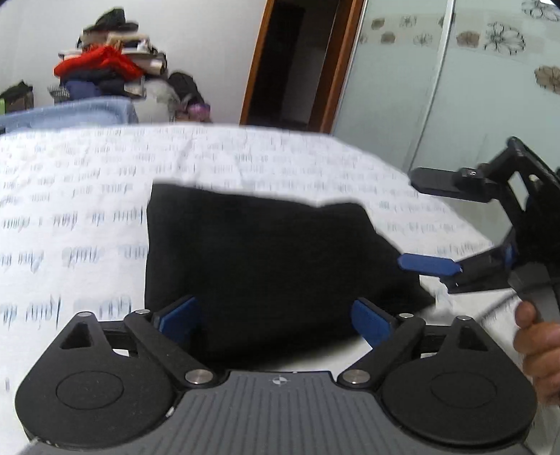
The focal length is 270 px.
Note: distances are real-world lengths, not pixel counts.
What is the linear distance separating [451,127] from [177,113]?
80.41 inches

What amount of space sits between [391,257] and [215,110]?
8.598ft

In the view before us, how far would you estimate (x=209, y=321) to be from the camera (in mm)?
169

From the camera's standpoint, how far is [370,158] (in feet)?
2.37

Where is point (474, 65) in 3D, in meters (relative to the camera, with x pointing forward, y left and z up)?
(0.631, -0.674, 0.577)

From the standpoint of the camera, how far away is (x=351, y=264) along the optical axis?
0.838ft

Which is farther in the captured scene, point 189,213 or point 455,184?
point 189,213

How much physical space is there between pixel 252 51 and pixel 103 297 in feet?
9.03

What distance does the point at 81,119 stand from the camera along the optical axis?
0.81 metres

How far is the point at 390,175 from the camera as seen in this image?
2.047 feet

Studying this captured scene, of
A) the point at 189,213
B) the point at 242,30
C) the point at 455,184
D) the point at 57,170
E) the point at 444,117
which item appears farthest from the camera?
the point at 242,30

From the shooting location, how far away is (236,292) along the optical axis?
19.7 cm

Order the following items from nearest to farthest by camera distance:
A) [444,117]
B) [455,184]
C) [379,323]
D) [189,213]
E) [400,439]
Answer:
[400,439], [379,323], [455,184], [189,213], [444,117]

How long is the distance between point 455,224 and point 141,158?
1.984ft

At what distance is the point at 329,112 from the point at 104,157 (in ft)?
5.09

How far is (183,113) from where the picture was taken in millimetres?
2092

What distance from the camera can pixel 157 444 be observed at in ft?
0.11

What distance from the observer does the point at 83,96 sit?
4.340 feet

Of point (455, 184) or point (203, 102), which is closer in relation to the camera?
point (455, 184)

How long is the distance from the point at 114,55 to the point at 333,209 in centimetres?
209.7

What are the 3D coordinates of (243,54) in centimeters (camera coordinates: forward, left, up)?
(225.2, 35.3, 170.4)

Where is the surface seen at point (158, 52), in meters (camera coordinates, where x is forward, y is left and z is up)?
(1.843, 1.060, 1.552)

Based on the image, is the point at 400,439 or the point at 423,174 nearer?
the point at 400,439
